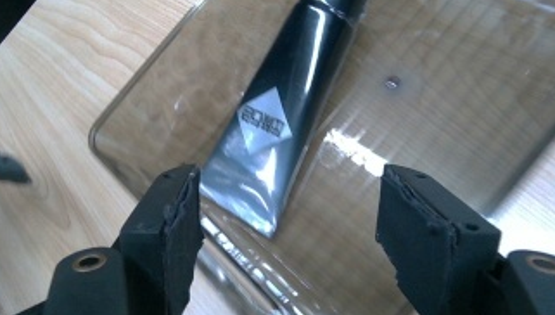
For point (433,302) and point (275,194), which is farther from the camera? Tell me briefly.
Point (275,194) is further away.
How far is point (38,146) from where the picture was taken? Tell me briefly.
11.7 inches from the camera.
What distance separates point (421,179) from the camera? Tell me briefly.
I'd say 3.7 inches.
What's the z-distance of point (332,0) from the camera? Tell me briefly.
The camera is 8.0 inches from point (332,0).
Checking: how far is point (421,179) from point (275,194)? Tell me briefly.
The distance is about 4.6 inches.
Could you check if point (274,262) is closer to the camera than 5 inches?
no
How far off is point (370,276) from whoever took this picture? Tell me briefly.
Approximately 7.5 inches.
